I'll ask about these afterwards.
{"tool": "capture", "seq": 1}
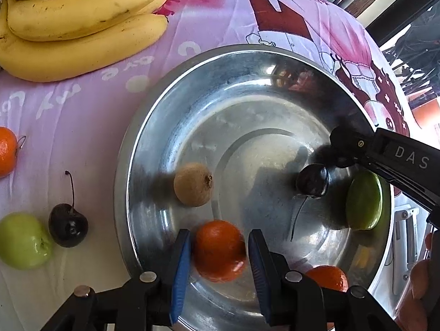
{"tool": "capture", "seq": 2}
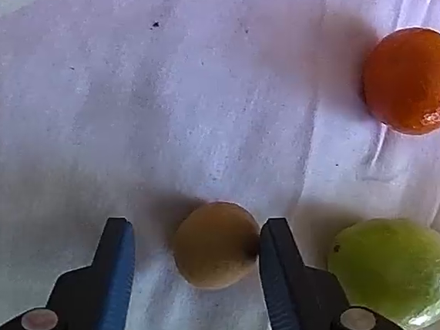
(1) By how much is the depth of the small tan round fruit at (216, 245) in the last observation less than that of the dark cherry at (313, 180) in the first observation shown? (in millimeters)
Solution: 34 millimeters
